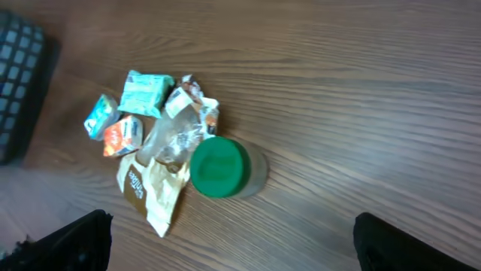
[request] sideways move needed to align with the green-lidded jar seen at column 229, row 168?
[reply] I'd say 1.0 centimeters to the left.
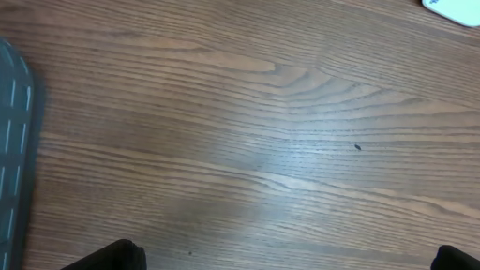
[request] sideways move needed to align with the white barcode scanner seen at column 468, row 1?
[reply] I'd say 20.8 centimeters to the right.
